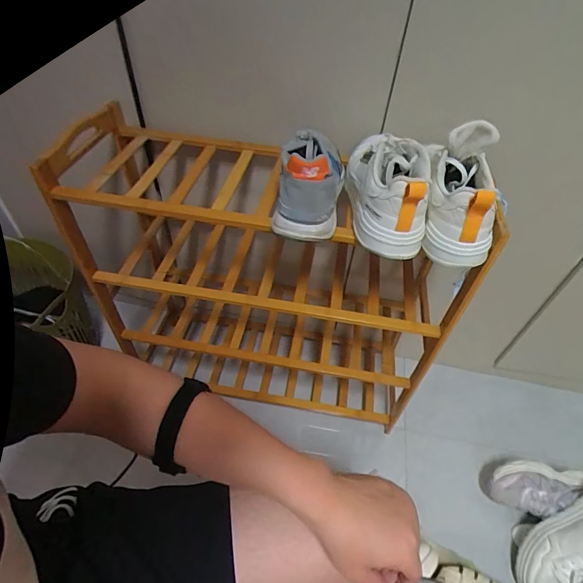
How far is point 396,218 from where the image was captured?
1.563ft

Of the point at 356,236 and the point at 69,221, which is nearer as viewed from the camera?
the point at 356,236

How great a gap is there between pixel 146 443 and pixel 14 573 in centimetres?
13.0

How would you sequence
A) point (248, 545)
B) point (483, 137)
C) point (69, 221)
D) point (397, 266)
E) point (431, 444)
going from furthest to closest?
1. point (431, 444)
2. point (397, 266)
3. point (69, 221)
4. point (483, 137)
5. point (248, 545)

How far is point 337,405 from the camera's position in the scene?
3.339ft

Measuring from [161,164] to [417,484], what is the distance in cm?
94.0

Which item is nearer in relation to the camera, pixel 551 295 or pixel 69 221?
pixel 69 221

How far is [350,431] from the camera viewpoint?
1.059 meters

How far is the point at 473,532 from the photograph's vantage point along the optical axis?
34.51 inches

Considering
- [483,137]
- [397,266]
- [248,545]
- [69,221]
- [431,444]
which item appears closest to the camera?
[248,545]

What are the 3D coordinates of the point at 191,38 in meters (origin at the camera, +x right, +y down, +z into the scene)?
(-0.137, -0.348, 0.518)

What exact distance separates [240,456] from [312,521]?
0.090m

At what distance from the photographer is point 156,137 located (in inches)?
29.12

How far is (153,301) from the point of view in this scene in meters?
1.175

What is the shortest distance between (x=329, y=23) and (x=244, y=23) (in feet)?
0.288

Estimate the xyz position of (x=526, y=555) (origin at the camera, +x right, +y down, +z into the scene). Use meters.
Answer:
(0.491, 0.552, 0.788)

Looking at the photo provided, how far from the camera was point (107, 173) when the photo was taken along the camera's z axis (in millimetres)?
645

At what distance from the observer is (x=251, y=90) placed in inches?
24.47

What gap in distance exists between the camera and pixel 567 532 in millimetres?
755

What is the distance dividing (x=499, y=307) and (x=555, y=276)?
0.462 feet

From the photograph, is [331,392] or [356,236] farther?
[331,392]

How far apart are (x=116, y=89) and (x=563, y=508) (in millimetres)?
1251

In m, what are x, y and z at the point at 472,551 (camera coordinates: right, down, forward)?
(0.408, 0.587, 0.848)
